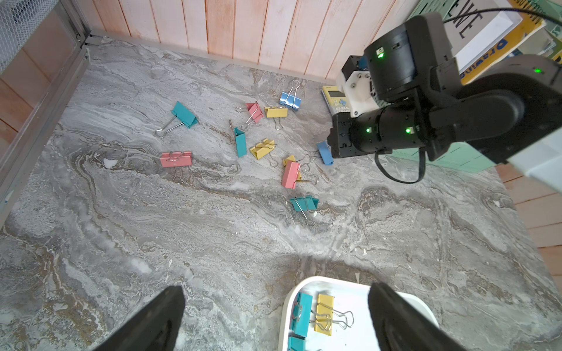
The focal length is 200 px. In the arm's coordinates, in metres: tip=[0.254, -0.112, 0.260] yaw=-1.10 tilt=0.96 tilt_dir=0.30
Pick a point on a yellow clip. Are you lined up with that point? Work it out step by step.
Yellow clip: at (262, 149)
Where the gripper would land, going straight down: (239, 287)
Error right in the picture ≈ 0.027 m
Error up in the picture ≈ 0.238 m
Picture right, in the arm's axes = (cos(yaw), sin(yaw)) = (cos(-1.10), sin(-1.10)) = (0.454, -0.891)
Picture up, in the arm's axes = (-sin(yaw), cos(yaw)) = (0.891, 0.454)
Move = error right × picture right + error up × picture up = 0.027 × (0.454, -0.891) + 0.238 × (0.891, 0.454) = (0.224, 0.084) m
New position = tip + move = (0.254, -0.112) + (0.224, 0.084) = (0.478, -0.028) m
Distance to move = √(0.224² + 0.084²) = 0.239 m
Lined up (within 0.02 m)? 0.239 ≥ 0.02, so no
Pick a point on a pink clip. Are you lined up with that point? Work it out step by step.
Pink clip: at (178, 158)
Where the gripper would land, going straight down: (239, 287)
Error right in the picture ≈ -0.126 m
Error up in the picture ≈ 0.195 m
Picture right, in the arm's axes = (cos(yaw), sin(yaw)) = (cos(-1.10), sin(-1.10)) = (0.454, -0.891)
Picture up, in the arm's axes = (-sin(yaw), cos(yaw)) = (0.891, 0.454)
Move = error right × picture right + error up × picture up = -0.126 × (0.454, -0.891) + 0.195 × (0.891, 0.454) = (0.117, 0.201) m
New position = tip + move = (0.254, -0.112) + (0.117, 0.201) = (0.371, 0.089) m
Distance to move = √(0.117² + 0.201²) = 0.233 m
Lined up (within 0.02 m)? 0.233 ≥ 0.02, so no
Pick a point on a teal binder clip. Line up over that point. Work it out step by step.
Teal binder clip: at (182, 113)
Where the gripper would land, going straight down: (239, 287)
Error right in the picture ≈ -0.140 m
Error up in the picture ≈ 0.298 m
Picture right, in the arm's axes = (cos(yaw), sin(yaw)) = (cos(-1.10), sin(-1.10)) = (0.454, -0.891)
Picture up, in the arm's axes = (-sin(yaw), cos(yaw)) = (0.891, 0.454)
Move = error right × picture right + error up × picture up = -0.140 × (0.454, -0.891) + 0.298 × (0.891, 0.454) = (0.202, 0.260) m
New position = tip + move = (0.254, -0.112) + (0.202, 0.260) = (0.456, 0.148) m
Distance to move = √(0.202² + 0.260²) = 0.329 m
Lined up to begin with (within 0.02 m)? 0.329 ≥ 0.02, so no
